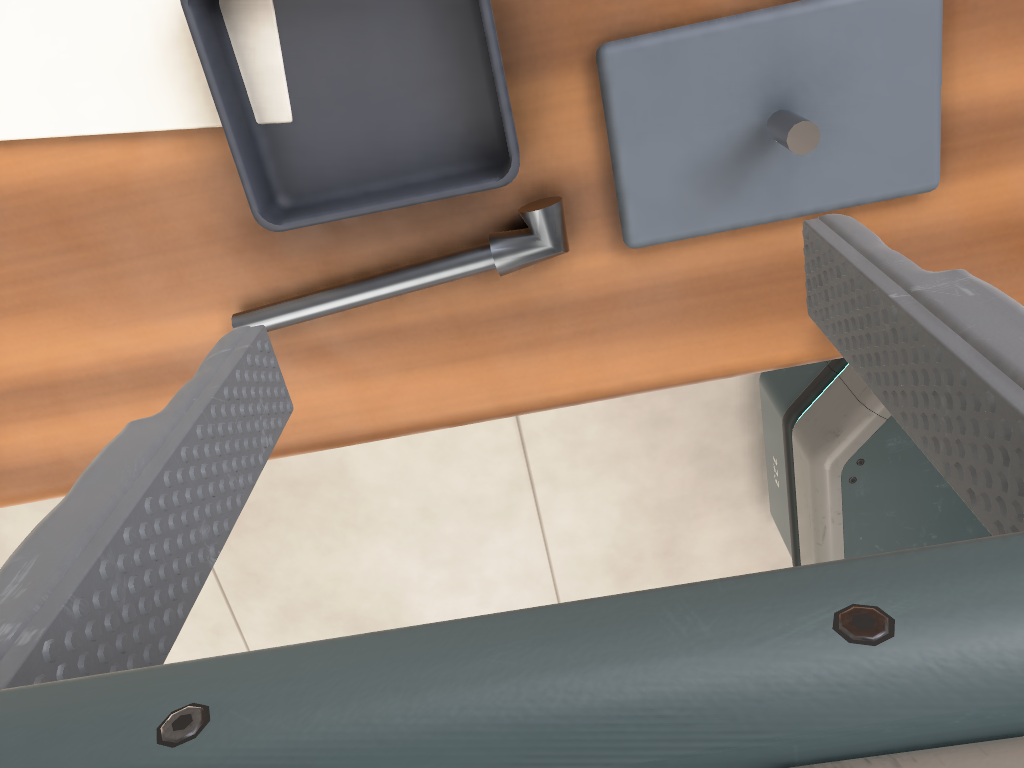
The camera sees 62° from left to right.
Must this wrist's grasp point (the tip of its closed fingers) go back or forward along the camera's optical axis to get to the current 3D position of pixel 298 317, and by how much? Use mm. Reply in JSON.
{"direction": "forward", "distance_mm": 103}

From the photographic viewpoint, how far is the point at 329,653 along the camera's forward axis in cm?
7.9

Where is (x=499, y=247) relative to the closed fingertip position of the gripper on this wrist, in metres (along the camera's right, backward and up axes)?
(-0.010, -0.087, 0.031)

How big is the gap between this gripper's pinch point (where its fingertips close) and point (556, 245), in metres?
0.09

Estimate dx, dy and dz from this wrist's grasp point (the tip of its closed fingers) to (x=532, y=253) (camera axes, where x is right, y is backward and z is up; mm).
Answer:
(2, -87, 29)

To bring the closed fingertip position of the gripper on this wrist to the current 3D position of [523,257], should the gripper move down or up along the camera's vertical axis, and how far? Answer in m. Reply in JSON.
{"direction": "up", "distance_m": 0.028}

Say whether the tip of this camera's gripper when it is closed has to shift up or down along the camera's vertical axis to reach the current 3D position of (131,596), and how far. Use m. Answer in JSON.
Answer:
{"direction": "down", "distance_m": 0.049}

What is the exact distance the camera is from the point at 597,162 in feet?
0.97

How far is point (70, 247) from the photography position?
310mm

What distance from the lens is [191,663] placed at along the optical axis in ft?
0.27

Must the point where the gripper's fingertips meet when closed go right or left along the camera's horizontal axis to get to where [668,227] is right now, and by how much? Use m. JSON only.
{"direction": "right", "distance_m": 0.049}

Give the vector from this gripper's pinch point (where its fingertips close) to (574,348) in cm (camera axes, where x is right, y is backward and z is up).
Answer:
(1.8, -12.0, -0.2)

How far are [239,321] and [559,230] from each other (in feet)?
0.40

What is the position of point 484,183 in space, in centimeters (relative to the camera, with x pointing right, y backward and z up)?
(-0.9, -27.7, 6.5)

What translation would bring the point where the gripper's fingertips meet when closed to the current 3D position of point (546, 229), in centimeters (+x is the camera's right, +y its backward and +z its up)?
(0.6, -8.3, 3.7)

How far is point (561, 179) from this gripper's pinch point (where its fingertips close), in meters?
0.11

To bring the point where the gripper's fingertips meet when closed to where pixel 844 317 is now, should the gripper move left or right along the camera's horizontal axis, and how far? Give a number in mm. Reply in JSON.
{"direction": "right", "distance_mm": 64}

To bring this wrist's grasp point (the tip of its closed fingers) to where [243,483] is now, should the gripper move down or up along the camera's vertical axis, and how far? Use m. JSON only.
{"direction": "down", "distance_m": 0.036}
